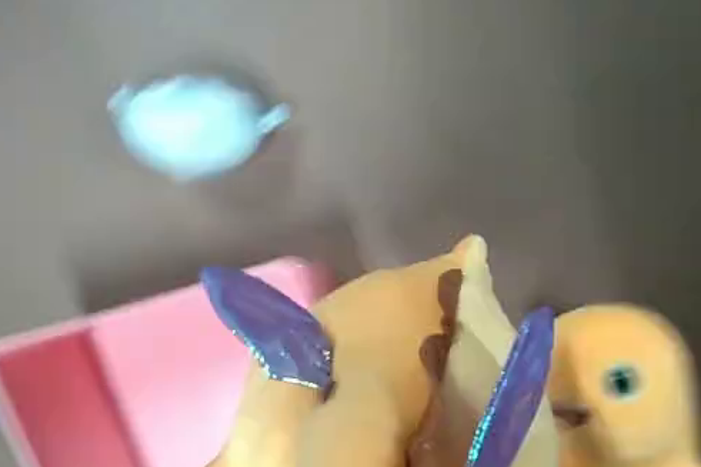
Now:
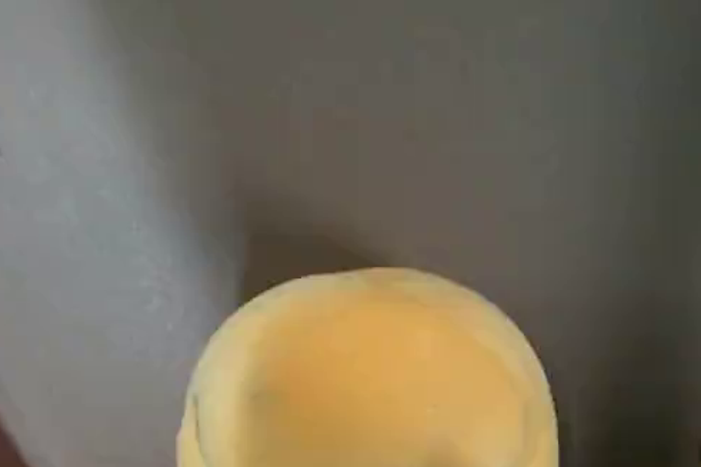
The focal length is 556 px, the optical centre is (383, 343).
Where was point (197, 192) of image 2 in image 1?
[515, 290]
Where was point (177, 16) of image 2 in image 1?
[513, 227]
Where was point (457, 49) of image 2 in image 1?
[617, 224]
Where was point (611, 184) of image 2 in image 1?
[691, 267]
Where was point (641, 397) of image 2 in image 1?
out of view
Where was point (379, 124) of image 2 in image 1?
[588, 255]
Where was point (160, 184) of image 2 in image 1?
[500, 288]
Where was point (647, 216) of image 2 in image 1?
out of view
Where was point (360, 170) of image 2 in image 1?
[581, 274]
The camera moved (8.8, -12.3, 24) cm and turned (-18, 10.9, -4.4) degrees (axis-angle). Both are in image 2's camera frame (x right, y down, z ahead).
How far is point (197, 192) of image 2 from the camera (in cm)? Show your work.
Same point in image 1: (515, 290)
Lens distortion: small
Without the rotation = (515, 290) rotated by (18, -10.9, 4.4) degrees = (423, 113)
Disparity in x = 423 - 197 = 226 px
Pixels from centre = 423 - 383 = 40 px
Depth = (focal length × move right - pixels from centre × move ahead) / disparity = (556 × 8.8 - 40 × 24) / 226 = (4892.8 - 960) / 226 = 3932.8 / 226 = 17.4 cm
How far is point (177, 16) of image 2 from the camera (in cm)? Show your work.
Same point in image 1: (513, 227)
Lens distortion: small
Without the rotation = (513, 227) rotated by (18, -10.9, 4.4) degrees = (430, 39)
Disparity in x = 430 - 177 = 253 px
Pixels from centre = 430 - 383 = 47 px
Depth = (focal length × move right - pixels from centre × move ahead) / disparity = (556 × 8.8 - 47 × 24) / 253 = (4892.8 - 1128) / 253 = 3764.8 / 253 = 14.9 cm
